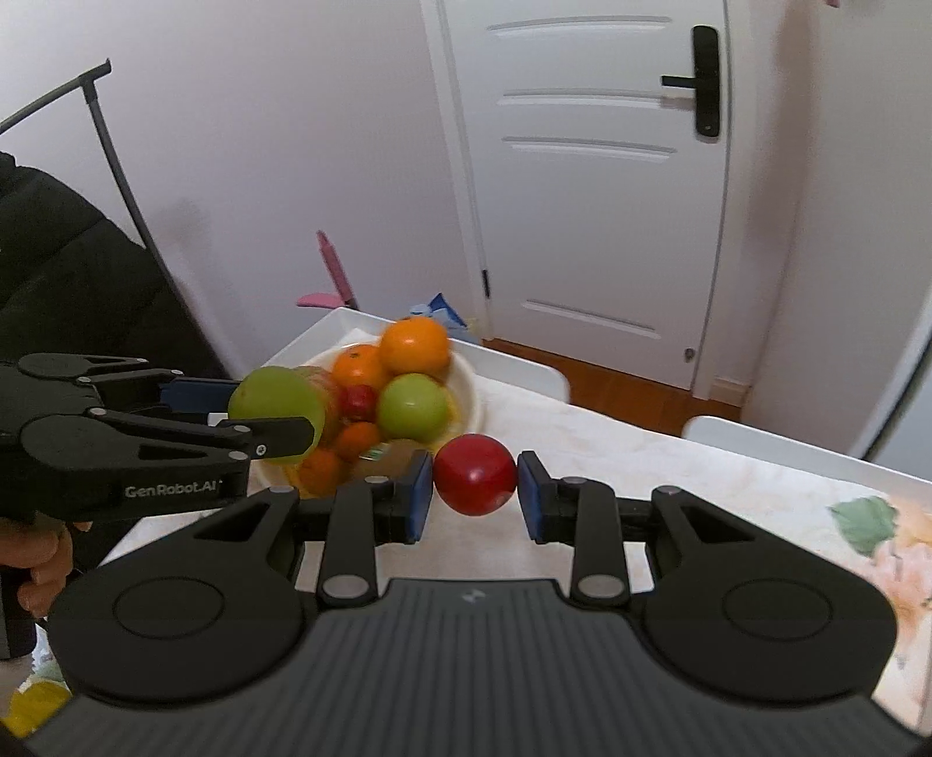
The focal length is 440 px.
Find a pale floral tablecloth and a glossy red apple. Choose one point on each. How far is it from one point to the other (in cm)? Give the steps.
Pale floral tablecloth: at (728, 495), depth: about 26.5 cm
Glossy red apple: at (475, 475), depth: about 13.5 cm
Gap in the image plane: about 19.7 cm
Depth gap = 26.5 - 13.5 = 13.0 cm
Total distance = sqrt(gap in the image plane^2 + depth gap^2) = sqrt(19.7^2 + 13.0^2) = 23.6 cm
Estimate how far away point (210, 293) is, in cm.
75.3
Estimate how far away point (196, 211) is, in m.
0.67
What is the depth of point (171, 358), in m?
0.59
